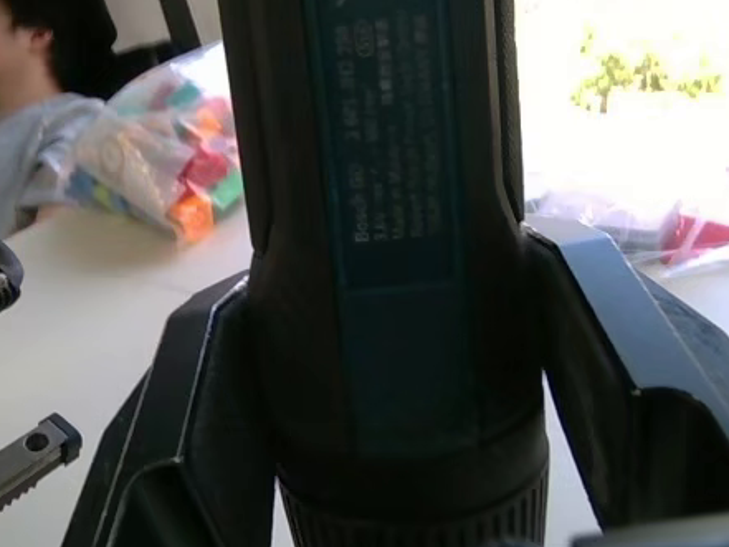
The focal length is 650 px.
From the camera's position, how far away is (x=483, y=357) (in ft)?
0.248

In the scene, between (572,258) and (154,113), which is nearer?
(572,258)

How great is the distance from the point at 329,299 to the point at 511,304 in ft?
0.070

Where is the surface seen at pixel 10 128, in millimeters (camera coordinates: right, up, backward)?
(-582, 239, -1017)

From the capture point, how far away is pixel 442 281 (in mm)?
72

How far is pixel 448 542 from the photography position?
3.17 inches

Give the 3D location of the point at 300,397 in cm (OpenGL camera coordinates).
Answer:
(-0.8, -1.5, -7.7)

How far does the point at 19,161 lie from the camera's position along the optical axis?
969 mm

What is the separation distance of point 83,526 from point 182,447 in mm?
11

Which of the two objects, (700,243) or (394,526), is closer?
(394,526)

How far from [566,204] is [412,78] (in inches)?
14.66

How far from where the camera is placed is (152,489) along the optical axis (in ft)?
0.196

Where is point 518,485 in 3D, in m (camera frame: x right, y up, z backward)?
(0.019, -0.026, -0.082)

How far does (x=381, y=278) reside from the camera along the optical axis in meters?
0.071

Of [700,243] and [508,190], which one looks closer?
[508,190]

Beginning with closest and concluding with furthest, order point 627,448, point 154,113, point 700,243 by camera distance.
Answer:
point 627,448 → point 700,243 → point 154,113

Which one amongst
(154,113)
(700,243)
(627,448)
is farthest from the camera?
(154,113)

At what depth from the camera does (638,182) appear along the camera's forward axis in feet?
1.390

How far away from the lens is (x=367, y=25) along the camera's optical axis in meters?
0.063

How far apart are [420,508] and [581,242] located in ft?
0.120

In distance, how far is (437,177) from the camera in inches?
2.68
